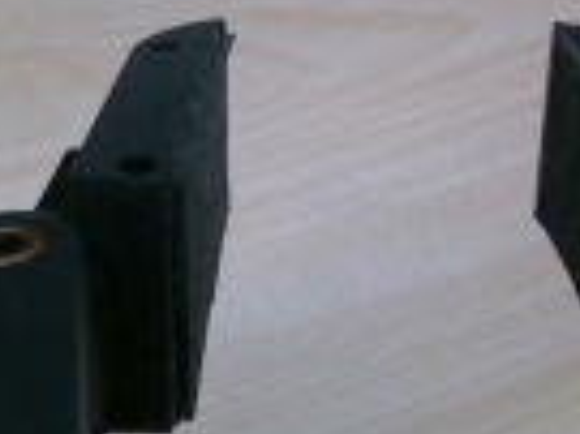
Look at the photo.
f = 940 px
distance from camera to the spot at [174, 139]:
3.4 inches.
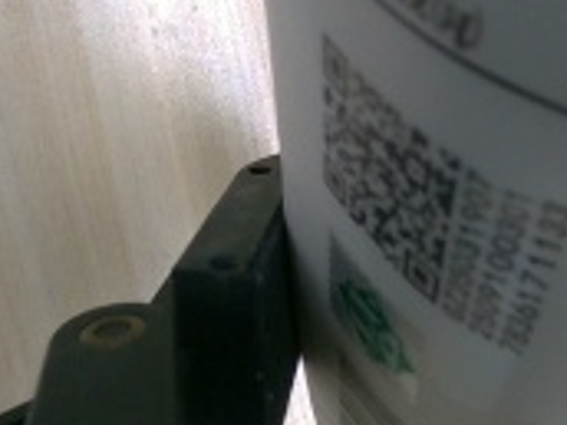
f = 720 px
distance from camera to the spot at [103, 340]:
2.9 inches.
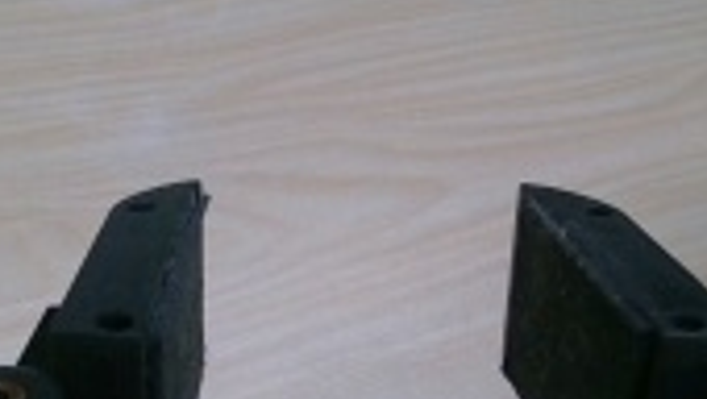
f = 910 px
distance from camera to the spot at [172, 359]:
3.4 inches.
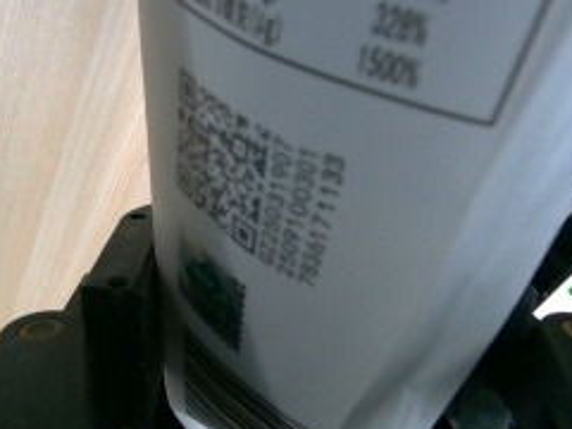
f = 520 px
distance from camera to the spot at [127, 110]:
9.7 inches.
